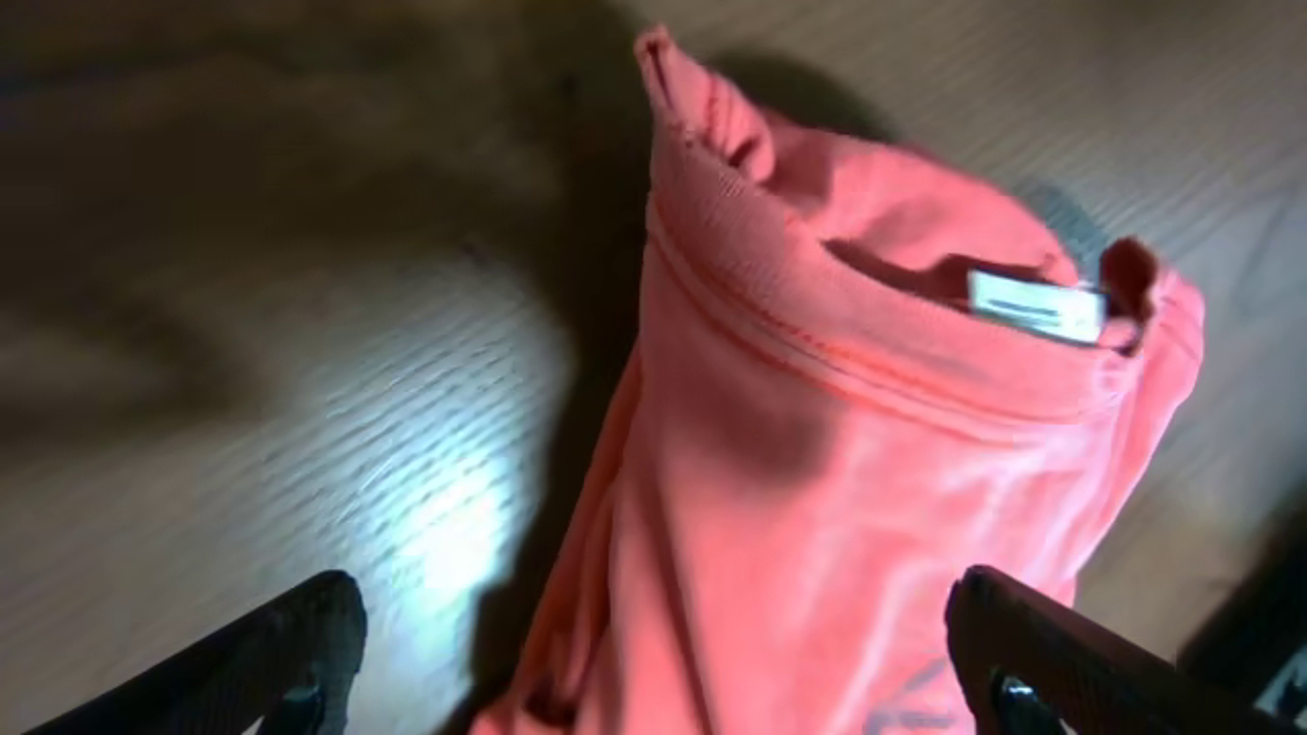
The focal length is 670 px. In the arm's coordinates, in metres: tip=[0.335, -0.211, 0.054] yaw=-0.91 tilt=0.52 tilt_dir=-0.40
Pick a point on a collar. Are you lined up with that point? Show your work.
Collar: at (821, 352)
Where the gripper would land: (531, 469)
Offset right in the image: about 0.037 m
Offset up in the image: about 0.033 m
Image right, in the arm's axes = (cos(yaw), sin(yaw)) = (cos(-0.91), sin(-0.91)) = (0.614, -0.790)
Image up, in the arm's axes = (-sin(yaw), cos(yaw)) = (0.790, 0.614)
Move = offset right * image right + offset up * image up = 0.037 * (0.614, -0.790) + 0.033 * (0.790, 0.614) = (0.049, -0.009) m
Target = tip + move = (0.335, -0.211) + (0.049, -0.009) = (0.384, -0.220) m
Distance to move = sqrt(0.049^2 + (-0.009)^2) = 0.050 m
Lined up (within 0.02 m)? 0.050 >= 0.02, so no
